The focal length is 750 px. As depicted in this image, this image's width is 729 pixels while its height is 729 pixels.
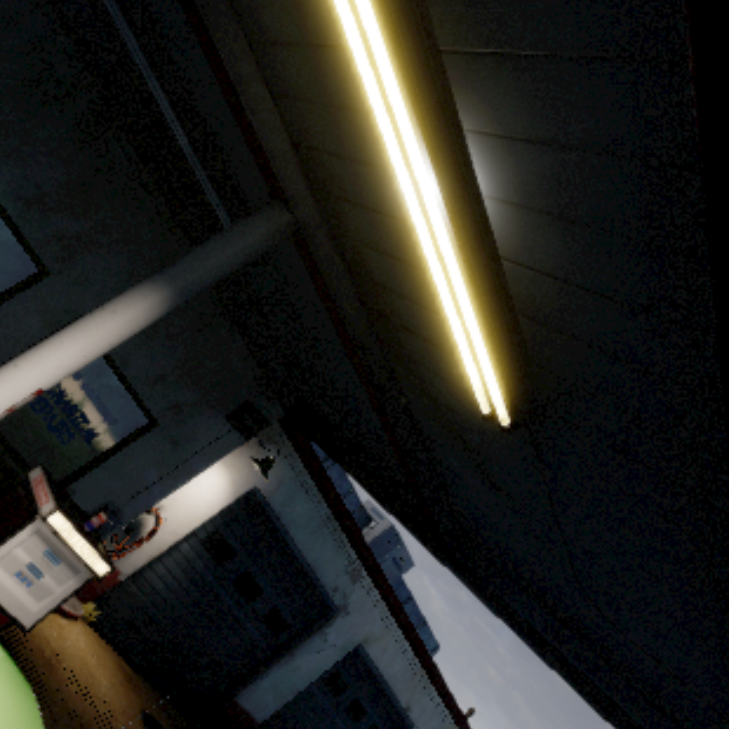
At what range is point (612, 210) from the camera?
2745 mm

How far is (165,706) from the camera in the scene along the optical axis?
1207 cm

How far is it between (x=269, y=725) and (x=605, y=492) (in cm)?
1215

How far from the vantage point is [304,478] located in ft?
40.0

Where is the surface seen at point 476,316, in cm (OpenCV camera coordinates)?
(59, -24, 393)

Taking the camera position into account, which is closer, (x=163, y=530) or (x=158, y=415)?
(x=158, y=415)

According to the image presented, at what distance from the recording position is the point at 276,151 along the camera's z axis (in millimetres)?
5015

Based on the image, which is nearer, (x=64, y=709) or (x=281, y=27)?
(x=281, y=27)

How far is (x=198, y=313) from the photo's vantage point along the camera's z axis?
934 cm

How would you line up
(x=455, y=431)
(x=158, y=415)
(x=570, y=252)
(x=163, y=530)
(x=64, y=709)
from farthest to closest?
1. (x=163, y=530)
2. (x=158, y=415)
3. (x=64, y=709)
4. (x=455, y=431)
5. (x=570, y=252)

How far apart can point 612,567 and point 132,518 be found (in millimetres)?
6988

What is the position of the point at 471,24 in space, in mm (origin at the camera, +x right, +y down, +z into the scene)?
(399, -1240, 2823)

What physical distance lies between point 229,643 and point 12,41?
9.67 m

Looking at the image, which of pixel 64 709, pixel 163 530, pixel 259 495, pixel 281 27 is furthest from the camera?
pixel 259 495

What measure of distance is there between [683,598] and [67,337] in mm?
3997

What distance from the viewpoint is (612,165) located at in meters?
2.61

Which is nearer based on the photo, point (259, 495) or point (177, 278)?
point (177, 278)

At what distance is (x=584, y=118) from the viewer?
2600 millimetres

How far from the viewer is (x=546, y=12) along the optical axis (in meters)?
2.47

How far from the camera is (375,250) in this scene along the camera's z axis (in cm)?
492

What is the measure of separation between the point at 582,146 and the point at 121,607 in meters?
10.9

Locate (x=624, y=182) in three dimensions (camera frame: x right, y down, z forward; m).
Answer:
(0.90, -0.62, 2.61)

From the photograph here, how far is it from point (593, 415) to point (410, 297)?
158cm
